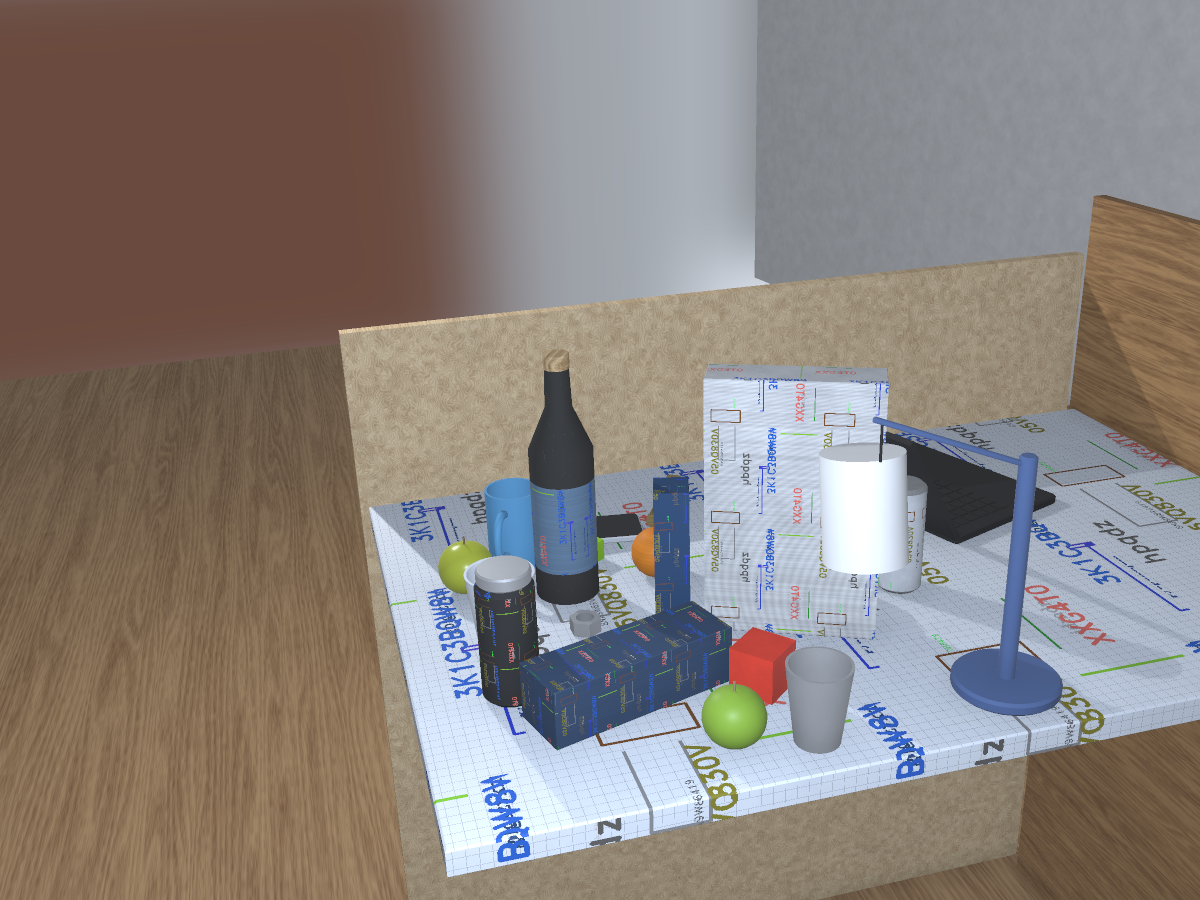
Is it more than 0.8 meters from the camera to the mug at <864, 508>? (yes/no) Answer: yes
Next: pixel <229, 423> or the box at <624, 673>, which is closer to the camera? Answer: The box at <624, 673> is in front.
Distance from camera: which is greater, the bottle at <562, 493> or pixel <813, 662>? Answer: It's the bottle at <562, 493>.
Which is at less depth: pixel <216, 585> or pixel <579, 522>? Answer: It's pixel <579, 522>.
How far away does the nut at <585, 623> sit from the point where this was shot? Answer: I'd say 1.38 meters.
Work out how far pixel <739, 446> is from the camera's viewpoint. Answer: Estimated at 1.30 meters.
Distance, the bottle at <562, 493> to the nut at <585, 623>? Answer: Around 0.15 meters.
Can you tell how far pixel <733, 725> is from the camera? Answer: Depth: 1.15 meters.
